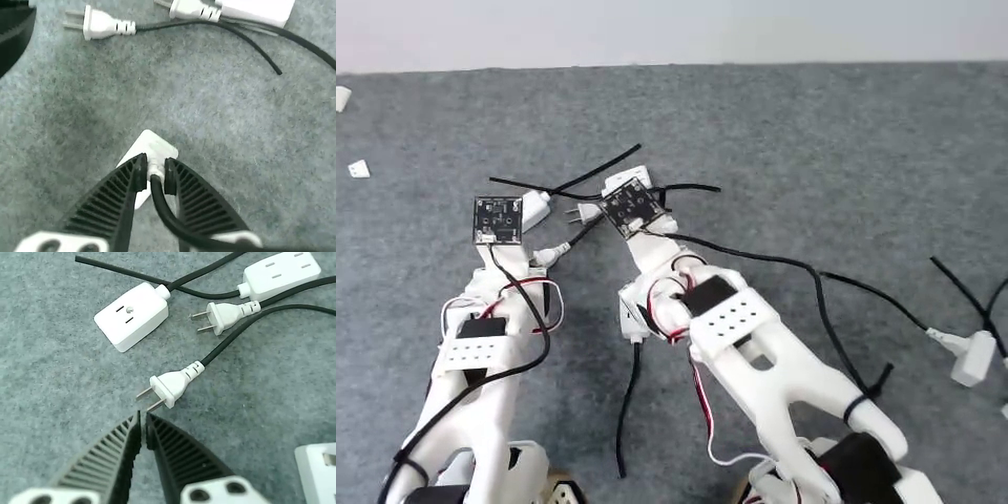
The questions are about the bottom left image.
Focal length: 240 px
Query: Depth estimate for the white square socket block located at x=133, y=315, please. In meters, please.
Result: 0.150
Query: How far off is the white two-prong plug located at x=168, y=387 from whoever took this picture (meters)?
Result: 0.142
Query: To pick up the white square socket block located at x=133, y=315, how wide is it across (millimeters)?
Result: 29
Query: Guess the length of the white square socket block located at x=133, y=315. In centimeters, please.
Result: 4.4
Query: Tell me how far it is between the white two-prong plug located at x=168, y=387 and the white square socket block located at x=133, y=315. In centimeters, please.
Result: 5.1
